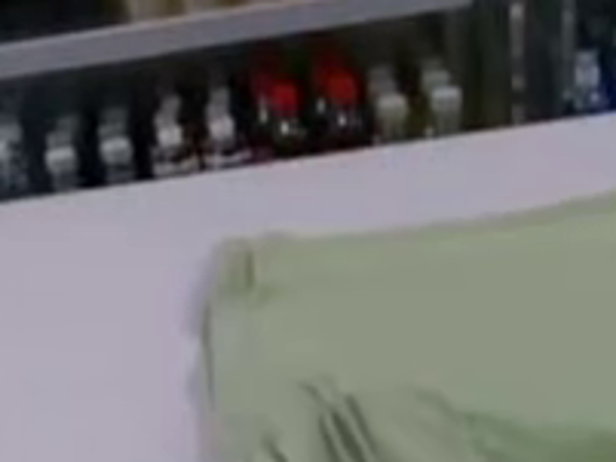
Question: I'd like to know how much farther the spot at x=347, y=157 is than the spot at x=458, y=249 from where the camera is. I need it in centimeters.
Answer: about 12.4 cm

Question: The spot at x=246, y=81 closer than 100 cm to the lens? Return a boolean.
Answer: false

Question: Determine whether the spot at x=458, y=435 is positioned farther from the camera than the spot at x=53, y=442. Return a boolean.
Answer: false

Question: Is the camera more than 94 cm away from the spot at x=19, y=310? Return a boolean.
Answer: false

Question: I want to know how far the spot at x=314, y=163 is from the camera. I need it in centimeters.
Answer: about 59.4 cm

